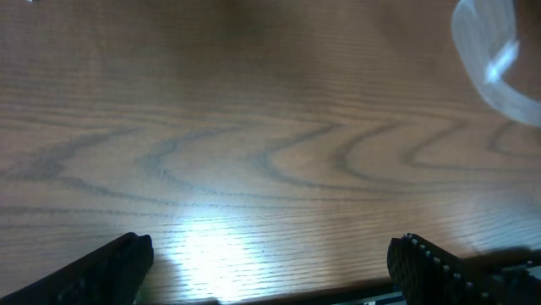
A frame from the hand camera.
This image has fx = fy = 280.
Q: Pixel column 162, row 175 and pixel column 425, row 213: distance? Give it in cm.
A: roughly 33.2 cm
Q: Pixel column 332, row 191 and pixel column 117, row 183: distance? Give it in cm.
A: roughly 23.2 cm
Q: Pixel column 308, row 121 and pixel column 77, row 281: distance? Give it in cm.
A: roughly 27.1 cm
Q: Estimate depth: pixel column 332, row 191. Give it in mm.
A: roughly 327 mm
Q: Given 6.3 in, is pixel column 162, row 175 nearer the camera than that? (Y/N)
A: N
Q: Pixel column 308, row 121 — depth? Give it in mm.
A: roughly 312 mm
